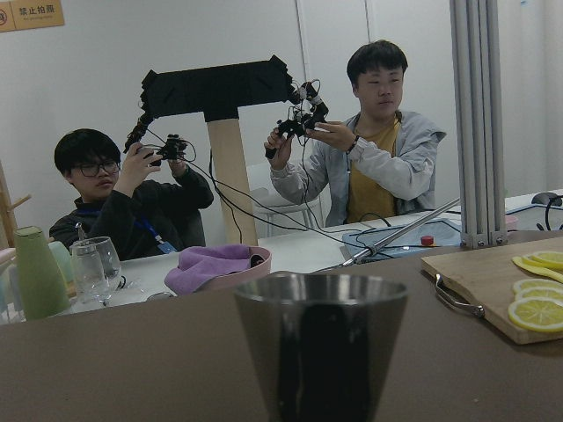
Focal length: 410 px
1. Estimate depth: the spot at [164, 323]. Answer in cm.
The camera is 55.9 centimeters from the spot at [164, 323].
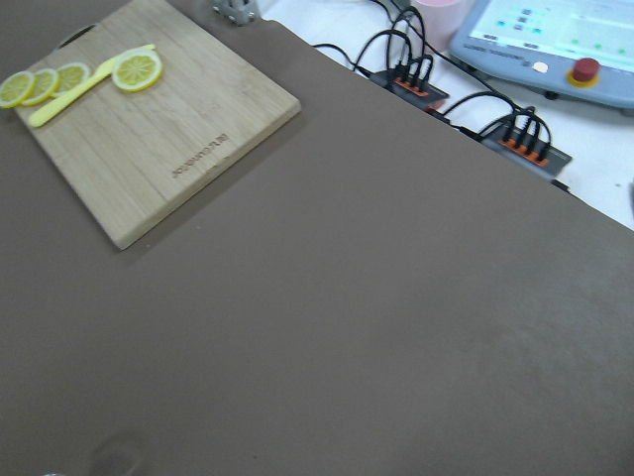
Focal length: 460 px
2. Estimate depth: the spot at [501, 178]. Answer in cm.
The camera is 43.1 centimeters from the spot at [501, 178].
